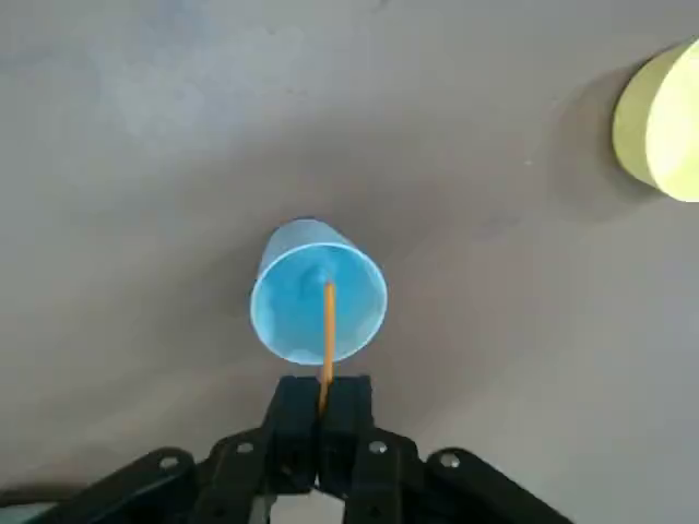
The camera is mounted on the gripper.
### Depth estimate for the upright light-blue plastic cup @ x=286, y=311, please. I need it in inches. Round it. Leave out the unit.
11

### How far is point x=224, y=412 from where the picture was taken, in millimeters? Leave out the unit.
337

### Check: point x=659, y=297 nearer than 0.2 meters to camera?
No.

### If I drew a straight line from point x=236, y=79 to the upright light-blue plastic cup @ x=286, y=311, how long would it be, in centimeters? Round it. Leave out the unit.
15

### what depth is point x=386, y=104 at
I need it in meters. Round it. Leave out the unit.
0.28

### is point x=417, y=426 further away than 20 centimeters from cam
Yes.

